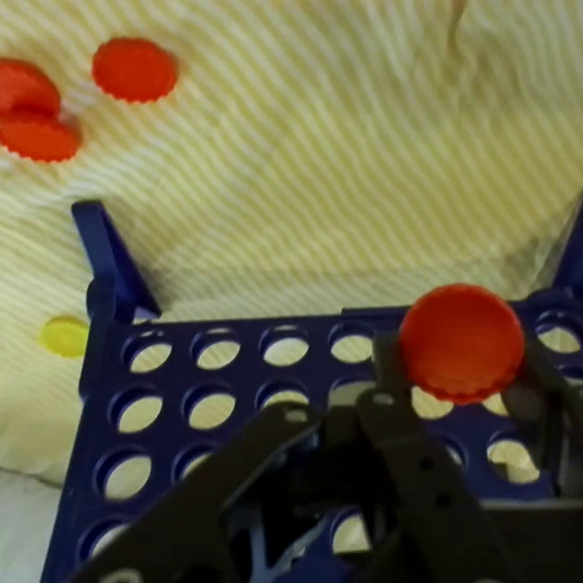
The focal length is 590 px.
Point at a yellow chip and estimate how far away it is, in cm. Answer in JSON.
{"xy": [64, 336], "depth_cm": 36.9}
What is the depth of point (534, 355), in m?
0.149
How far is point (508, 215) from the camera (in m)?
0.310
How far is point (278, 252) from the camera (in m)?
0.326
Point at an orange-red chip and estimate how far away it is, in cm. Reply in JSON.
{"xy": [461, 342], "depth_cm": 14.6}
